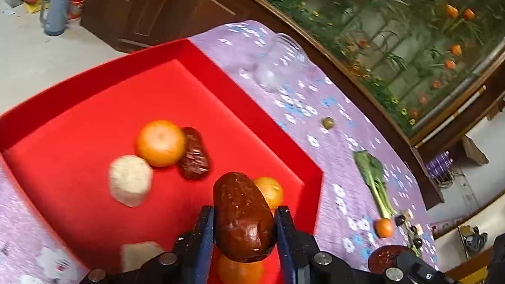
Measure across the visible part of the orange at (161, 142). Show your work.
Actual size ≈ 3.6 cm
Edge pixels: (143, 127), (180, 159)
Size in pixels = √((180 − 143)² + (159 − 127)²) = 49 px
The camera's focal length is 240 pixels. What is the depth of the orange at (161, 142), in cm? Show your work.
Distance from the camera = focal length × actual size / size in pixels = 240 × 3.6 / 49 = 17.6 cm
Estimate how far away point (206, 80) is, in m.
0.273
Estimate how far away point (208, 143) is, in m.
0.232
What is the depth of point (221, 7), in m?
1.179
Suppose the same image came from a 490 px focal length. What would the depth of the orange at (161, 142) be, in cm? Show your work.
Distance from the camera = focal length × actual size / size in pixels = 490 × 3.6 / 49 = 36.0 cm
